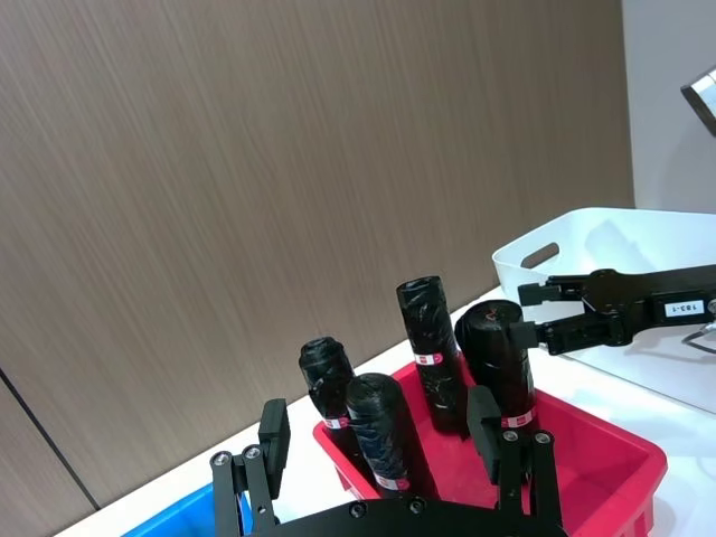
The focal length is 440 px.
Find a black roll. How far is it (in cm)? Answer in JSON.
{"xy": [382, 420], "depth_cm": 29.1}
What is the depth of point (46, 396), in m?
0.47
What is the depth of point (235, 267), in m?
0.54
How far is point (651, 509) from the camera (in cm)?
30.7
